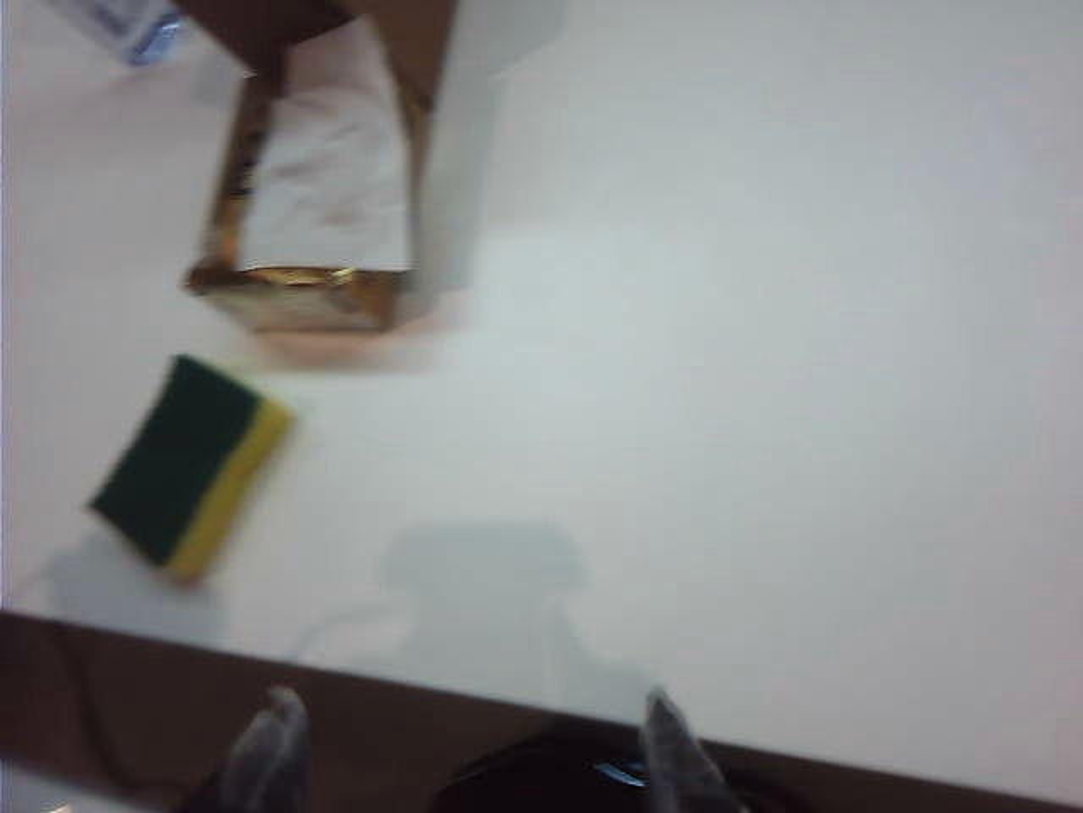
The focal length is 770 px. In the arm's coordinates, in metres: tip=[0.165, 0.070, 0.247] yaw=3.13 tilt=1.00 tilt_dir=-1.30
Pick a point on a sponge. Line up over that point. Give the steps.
Sponge: at (183, 463)
Going straight down, the gripper lands at: (776, 719)
Gap right in the picture: about -0.287 m
Gap up in the picture: about 0.120 m
Picture right, in the arm's axes = (cos(yaw), sin(yaw)) = (cos(3.13), sin(3.13)) = (-1.000, 0.012)
Picture up, in the arm's axes = (-sin(yaw), cos(yaw)) = (-0.012, -1.000)
Move = gap right * picture right + gap up * picture up = -0.287 * (-1.000, 0.012) + 0.120 * (-0.012, -1.000) = (0.286, -0.123) m
New position = tip + move = (0.165, 0.070) + (0.286, -0.123) = (0.451, -0.053) m
Distance to move = sqrt(0.286^2 + (-0.123)^2) = 0.311 m
Already lined up (within 0.02 m)? 0.311 >= 0.02, so no
